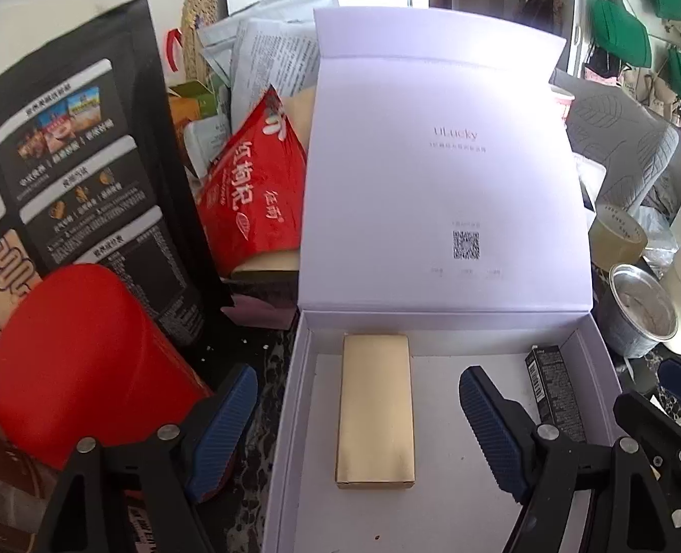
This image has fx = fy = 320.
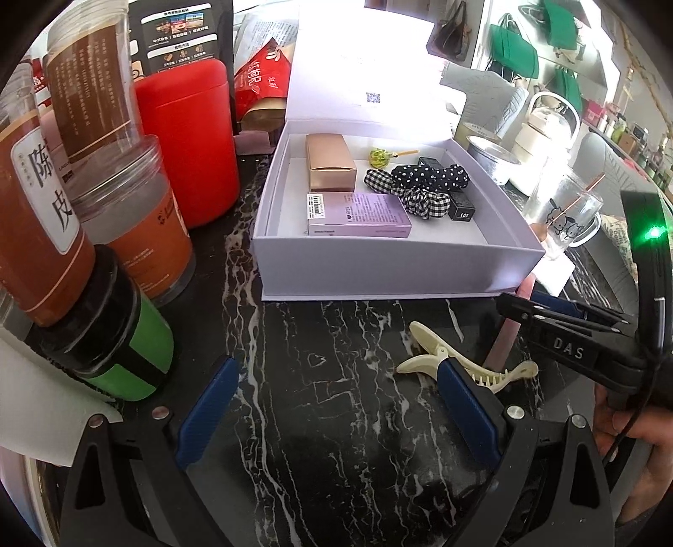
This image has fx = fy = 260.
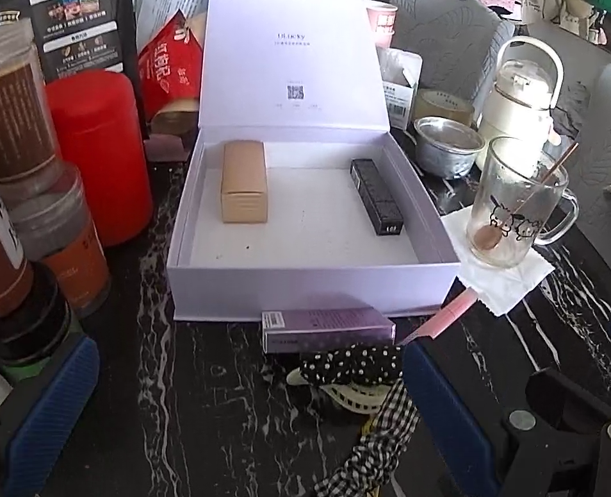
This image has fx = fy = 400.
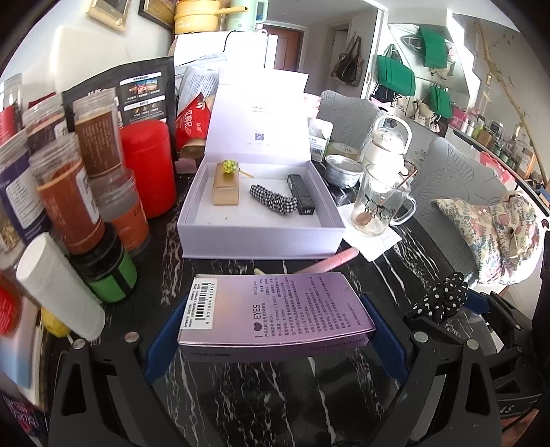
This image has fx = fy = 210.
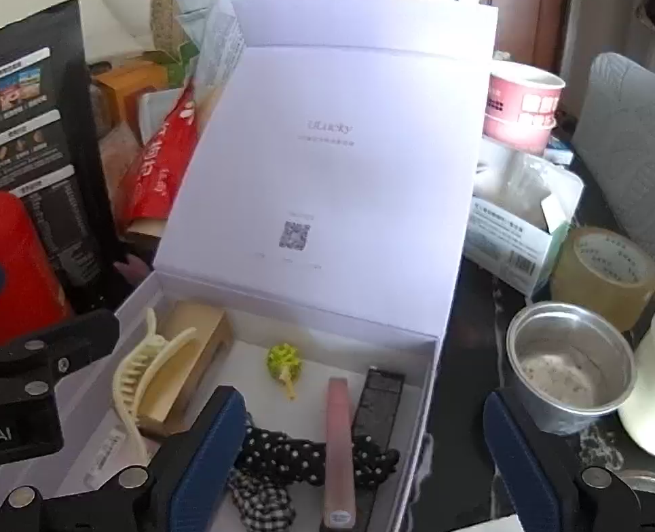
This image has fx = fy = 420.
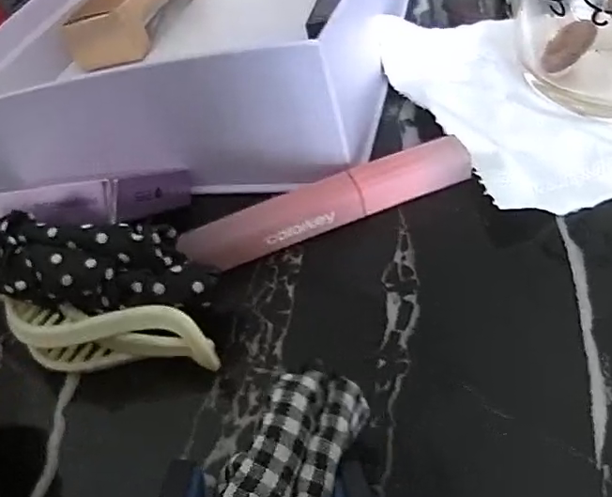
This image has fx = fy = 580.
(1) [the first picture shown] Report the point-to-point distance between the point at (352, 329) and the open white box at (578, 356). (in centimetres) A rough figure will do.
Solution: About 18 centimetres
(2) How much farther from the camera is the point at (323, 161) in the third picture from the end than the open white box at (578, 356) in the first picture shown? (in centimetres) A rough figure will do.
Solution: 39 centimetres
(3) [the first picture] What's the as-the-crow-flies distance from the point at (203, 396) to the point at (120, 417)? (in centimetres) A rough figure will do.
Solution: About 7 centimetres
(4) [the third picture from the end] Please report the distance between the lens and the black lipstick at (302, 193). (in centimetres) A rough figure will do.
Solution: About 39 centimetres
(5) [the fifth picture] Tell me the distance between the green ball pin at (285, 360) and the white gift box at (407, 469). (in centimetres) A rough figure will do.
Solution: About 12 centimetres
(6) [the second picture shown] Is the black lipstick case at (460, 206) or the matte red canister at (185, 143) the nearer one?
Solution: The matte red canister
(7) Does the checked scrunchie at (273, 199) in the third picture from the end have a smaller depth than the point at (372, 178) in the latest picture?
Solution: No
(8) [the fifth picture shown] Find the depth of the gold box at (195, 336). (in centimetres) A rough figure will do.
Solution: About 28 centimetres
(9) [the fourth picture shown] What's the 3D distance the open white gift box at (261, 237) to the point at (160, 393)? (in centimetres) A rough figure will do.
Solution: About 22 centimetres
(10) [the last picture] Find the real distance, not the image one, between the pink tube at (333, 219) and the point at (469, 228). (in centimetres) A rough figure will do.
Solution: About 4 centimetres
